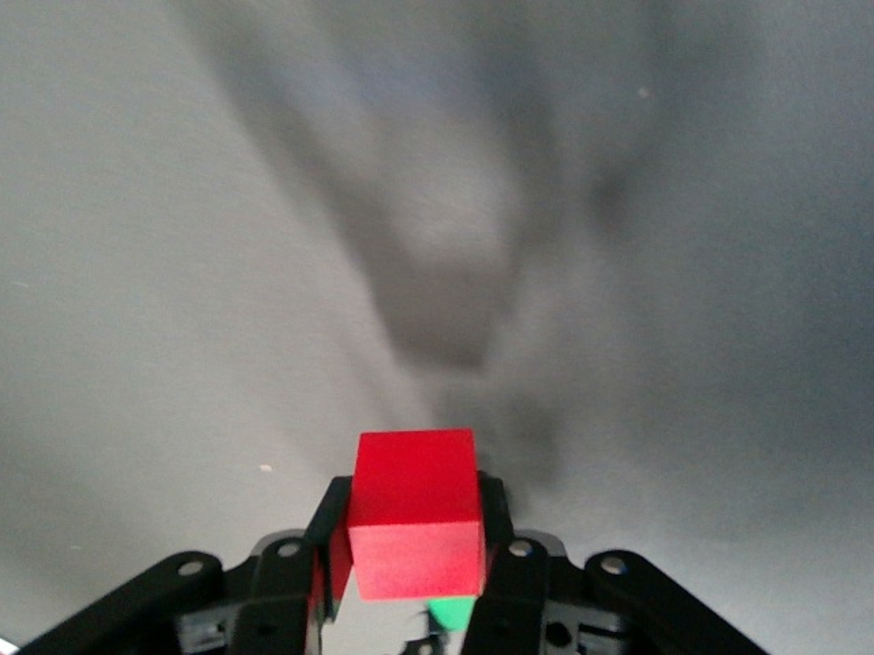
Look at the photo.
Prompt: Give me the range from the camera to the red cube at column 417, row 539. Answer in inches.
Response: 5.2 in

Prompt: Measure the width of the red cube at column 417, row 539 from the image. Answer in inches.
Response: 1.3 in

